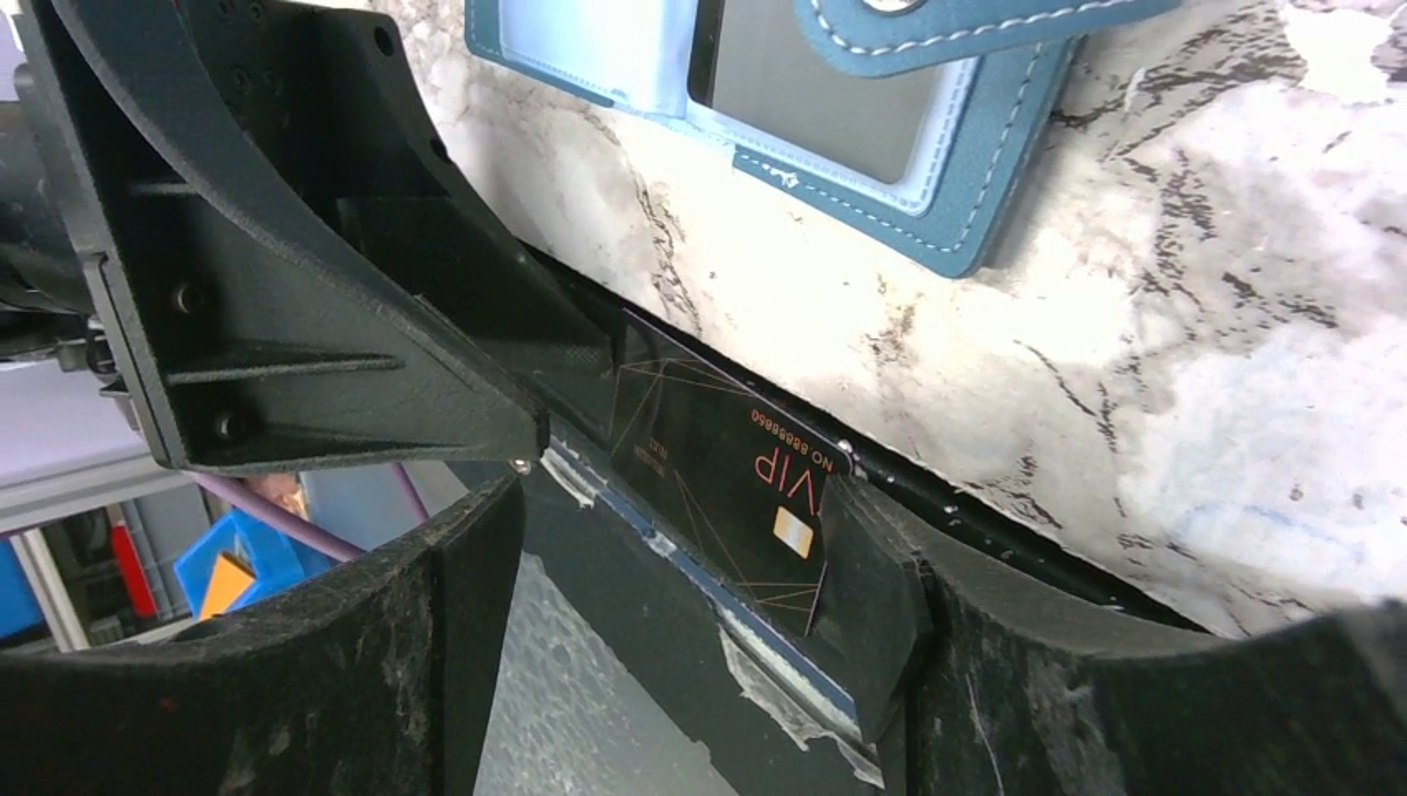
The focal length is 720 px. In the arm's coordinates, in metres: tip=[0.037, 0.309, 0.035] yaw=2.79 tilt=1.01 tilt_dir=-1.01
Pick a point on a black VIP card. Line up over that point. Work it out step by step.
Black VIP card: at (730, 468)
Spot straight below the gripper: (770, 458)
Offset right in the image ≈ -0.014 m
Offset up in the image ≈ -0.007 m
Image right, in the arm's axes = (cos(yaw), sin(yaw)) = (cos(2.79), sin(2.79)) = (-0.939, 0.344)
Image up, in the arm's axes = (-sin(yaw), cos(yaw)) = (-0.344, -0.939)
Move = offset right × image right + offset up × image up = -0.014 × (-0.939, 0.344) + (-0.007) × (-0.344, -0.939) = (0.016, 0.002) m
Goal = tip + move = (0.037, 0.309) + (0.016, 0.002) = (0.053, 0.311) m
Length of the move = √(0.016² + 0.002²) = 0.016 m
Lined up before moving (within 0.02 m)? 0.016 < 0.02, so yes
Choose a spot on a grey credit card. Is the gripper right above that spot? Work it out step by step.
Grey credit card: at (847, 116)
Spot straight below the gripper: (770, 458)
Offset right in the image ≈ 0.027 m
Offset up in the image ≈ 0.072 m
Image right, in the arm's axes = (cos(yaw), sin(yaw)) = (cos(2.79), sin(2.79)) = (-0.939, 0.344)
Image up, in the arm's axes = (-sin(yaw), cos(yaw)) = (-0.344, -0.939)
Move = offset right × image right + offset up × image up = 0.027 × (-0.939, 0.344) + 0.072 × (-0.344, -0.939) = (-0.050, -0.058) m
Goal = tip + move = (0.037, 0.309) + (-0.050, -0.058) = (-0.013, 0.251) m
Length of the move = √((-0.050)² + (-0.058)²) = 0.077 m
Lined up (within 0.02 m)? 0.077 ≥ 0.02, so no
